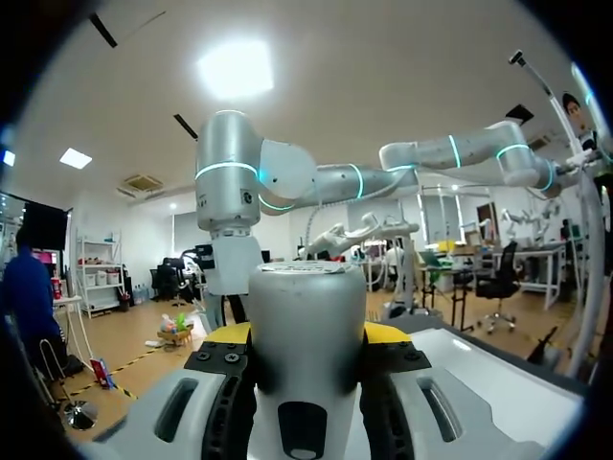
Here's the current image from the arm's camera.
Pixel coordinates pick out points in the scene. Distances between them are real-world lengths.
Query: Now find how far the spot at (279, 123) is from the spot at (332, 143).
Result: About 0.97 meters.
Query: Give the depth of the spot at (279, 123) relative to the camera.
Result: About 2.26 meters.
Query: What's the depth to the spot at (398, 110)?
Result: About 2.02 meters.
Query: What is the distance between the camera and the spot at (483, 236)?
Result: About 3.82 meters.
